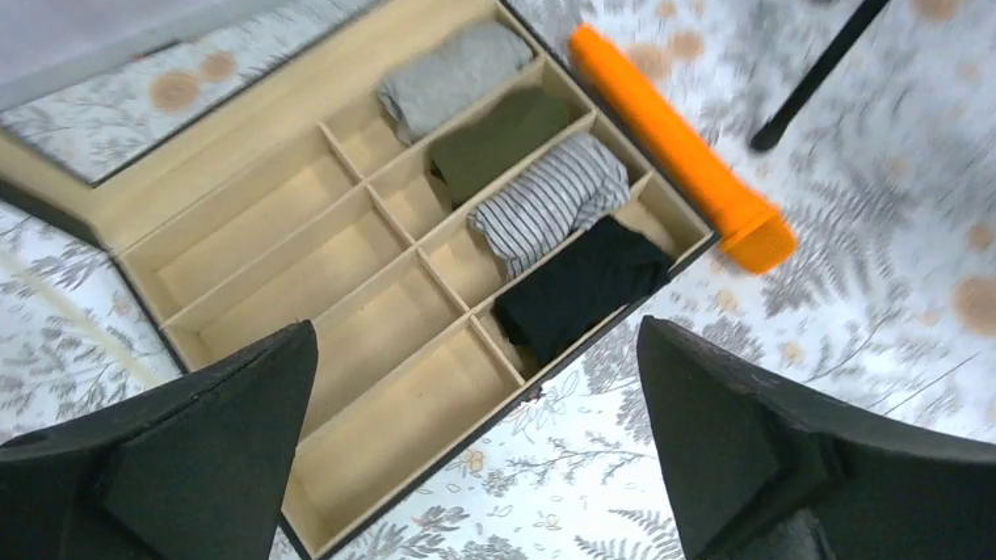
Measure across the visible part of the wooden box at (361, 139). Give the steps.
Real span ~ 32.8 cm
Edge pixels: (149, 308), (518, 16)
Apparent span = sqrt((518 - 149)**2 + (308 - 16)**2) = 471 px
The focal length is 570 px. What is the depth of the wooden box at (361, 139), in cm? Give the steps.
Depth = focal length * real span / apparent span = 570 * 32.8 / 471 = 39.7 cm
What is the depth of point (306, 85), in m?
0.389
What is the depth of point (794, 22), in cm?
47.8
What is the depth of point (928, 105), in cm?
46.1
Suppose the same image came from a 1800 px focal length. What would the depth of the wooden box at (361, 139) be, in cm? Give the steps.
Depth = focal length * real span / apparent span = 1800 * 32.8 / 471 = 125.4 cm
